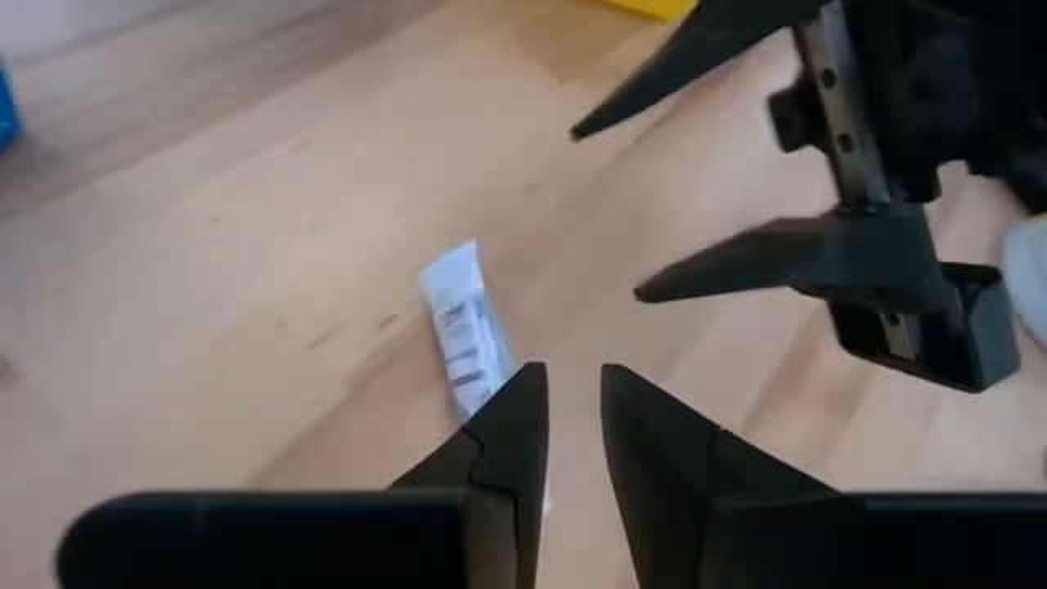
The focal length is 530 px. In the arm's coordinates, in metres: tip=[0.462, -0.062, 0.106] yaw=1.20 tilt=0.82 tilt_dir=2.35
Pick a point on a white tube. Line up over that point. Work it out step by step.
White tube: at (462, 337)
Where the gripper would land: (443, 446)
Gap right in the image ≈ 0.003 m
Gap up in the image ≈ 0.040 m
Image right, in the arm's axes = (cos(yaw), sin(yaw)) = (cos(1.20), sin(1.20)) = (0.362, 0.932)
Image up, in the arm's axes = (-sin(yaw), cos(yaw)) = (-0.932, 0.362)
Move = gap right × image right + gap up × image up = 0.003 × (0.362, 0.932) + 0.040 × (-0.932, 0.362) = (-0.036, 0.017) m
New position = tip + move = (0.462, -0.062) + (-0.036, 0.017) = (0.426, -0.045) m
Distance to move = √((-0.036)² + 0.017²) = 0.040 m
Lined up before moving (within 0.02 m)? 0.040 ≥ 0.02, so no
